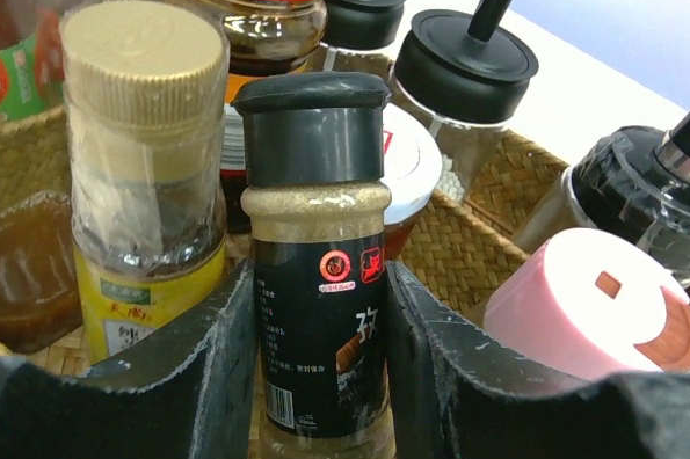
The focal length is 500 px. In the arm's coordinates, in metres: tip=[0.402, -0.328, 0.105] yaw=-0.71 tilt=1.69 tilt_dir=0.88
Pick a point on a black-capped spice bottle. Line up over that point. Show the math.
Black-capped spice bottle: at (318, 196)
Going straight down, the gripper lands at: (321, 272)
Gap right in the picture ≈ -0.010 m
Gap up in the picture ≈ -0.015 m (measured in the arm's xy plane; from this camera angle, the point appears above the landing spot)
Picture right, in the arm's axes = (cos(yaw), sin(yaw)) = (cos(-0.71), sin(-0.71)) = (0.758, -0.652)
Picture up, in the arm's axes = (-sin(yaw), cos(yaw)) = (0.652, 0.758)
Move = gap right × picture right + gap up × picture up = -0.010 × (0.758, -0.652) + (-0.015) × (0.652, 0.758) = (-0.017, -0.005) m
Goal = tip + move = (0.402, -0.328) + (-0.017, -0.005) = (0.385, -0.333) m
Distance to move = √((-0.017)² + (-0.005)²) = 0.018 m
Lined up before the move (within 0.02 m)? 0.018 < 0.02, so yes
